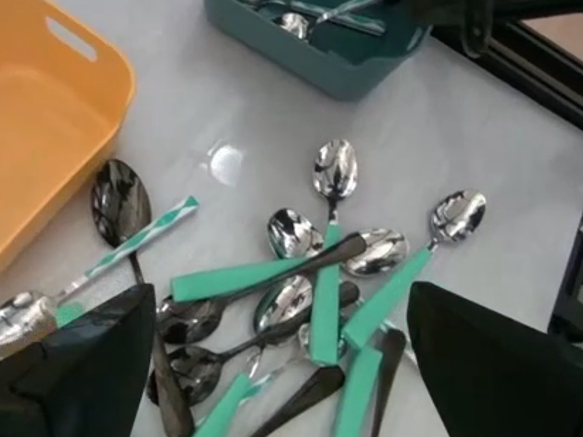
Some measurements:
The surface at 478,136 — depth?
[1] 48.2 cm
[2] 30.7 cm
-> [1]
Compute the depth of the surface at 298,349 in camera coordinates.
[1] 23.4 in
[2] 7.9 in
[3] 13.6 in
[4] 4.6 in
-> [3]
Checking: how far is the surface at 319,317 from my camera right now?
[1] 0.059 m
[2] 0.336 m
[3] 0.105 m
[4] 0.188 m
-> [2]
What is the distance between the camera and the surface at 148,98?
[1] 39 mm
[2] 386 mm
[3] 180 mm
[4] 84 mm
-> [2]
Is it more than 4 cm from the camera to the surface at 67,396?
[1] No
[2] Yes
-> [2]
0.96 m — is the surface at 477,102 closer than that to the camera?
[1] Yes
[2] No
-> [1]
